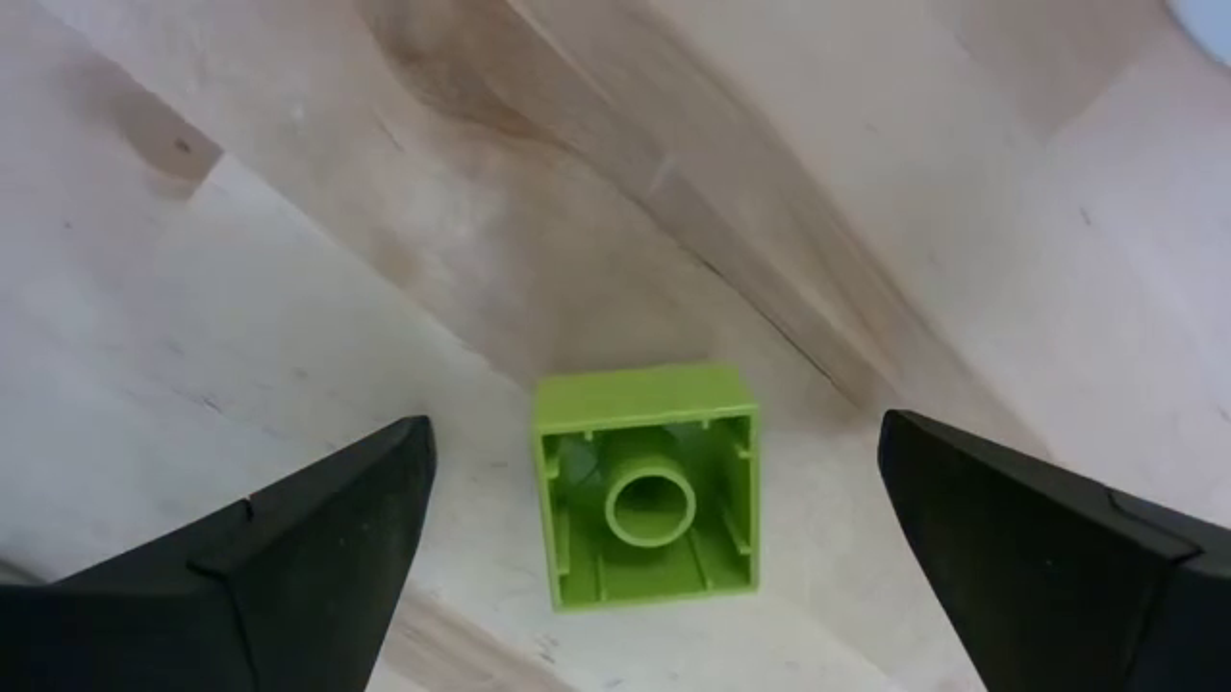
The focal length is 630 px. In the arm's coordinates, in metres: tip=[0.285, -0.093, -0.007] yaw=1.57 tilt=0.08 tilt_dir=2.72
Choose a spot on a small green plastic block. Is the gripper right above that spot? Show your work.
Small green plastic block: at (643, 431)
Spot straight below the gripper: (672, 448)
Error right in the picture ≈ -0.006 m
Error up in the picture ≈ 0.008 m
Picture right, in the arm's axes = (cos(yaw), sin(yaw)) = (cos(1.57), sin(1.57)) = (0.001, 1.000)
Picture up, in the arm's axes = (-sin(yaw), cos(yaw)) = (-1.000, 0.001)
Move = error right × picture right + error up × picture up = -0.006 × (0.001, 1.000) + 0.008 × (-1.000, 0.001) = (-0.008, -0.006) m
Target = tip + move = (0.285, -0.093) + (-0.008, -0.006) = (0.277, -0.099) m
Distance to move = √((-0.008)² + (-0.006)²) = 0.010 m
Lined up (within 0.02 m)? 0.010 < 0.02, so yes
